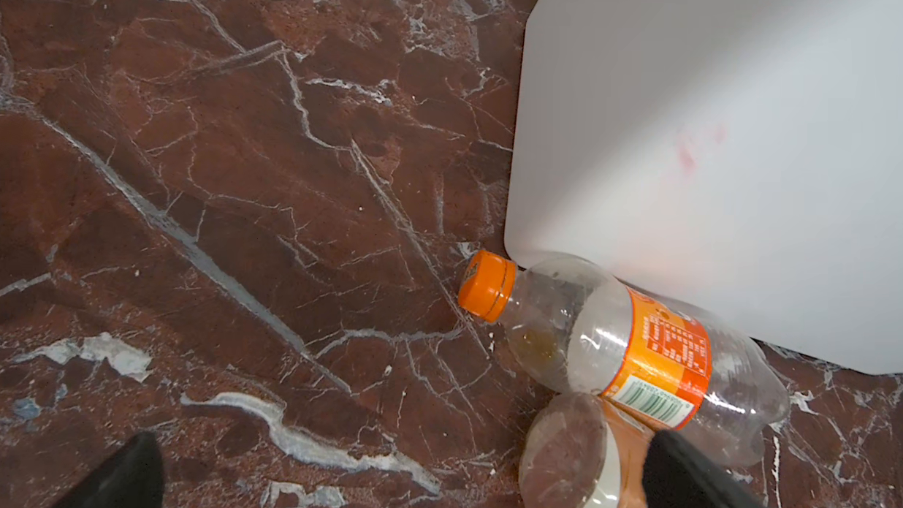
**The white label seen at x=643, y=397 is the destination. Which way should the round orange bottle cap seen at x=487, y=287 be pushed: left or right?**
right

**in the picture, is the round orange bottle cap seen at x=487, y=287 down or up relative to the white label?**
up

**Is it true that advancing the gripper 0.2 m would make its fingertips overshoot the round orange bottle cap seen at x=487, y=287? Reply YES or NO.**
YES

